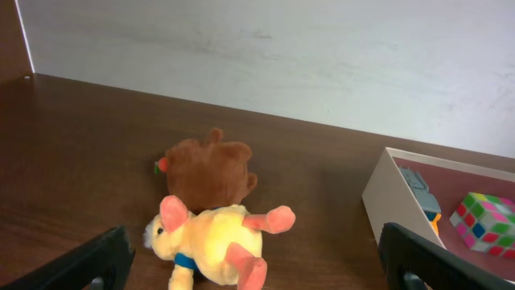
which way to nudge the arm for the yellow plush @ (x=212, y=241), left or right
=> Left.
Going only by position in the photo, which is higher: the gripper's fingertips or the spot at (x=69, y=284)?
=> The gripper's fingertips.
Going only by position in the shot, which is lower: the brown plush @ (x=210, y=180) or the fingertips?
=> The fingertips.
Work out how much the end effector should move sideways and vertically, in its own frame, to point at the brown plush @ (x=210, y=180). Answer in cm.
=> Left: 5 centimeters, then down: 9 centimeters.
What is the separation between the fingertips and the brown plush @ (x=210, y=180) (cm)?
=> Roughly 20 centimeters.
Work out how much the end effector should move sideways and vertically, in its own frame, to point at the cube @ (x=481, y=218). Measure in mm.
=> Right: 292 millimeters, then down: 162 millimeters.
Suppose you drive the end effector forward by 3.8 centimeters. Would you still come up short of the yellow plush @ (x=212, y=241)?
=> Yes.
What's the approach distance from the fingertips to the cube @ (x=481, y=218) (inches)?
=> Roughly 8 inches.
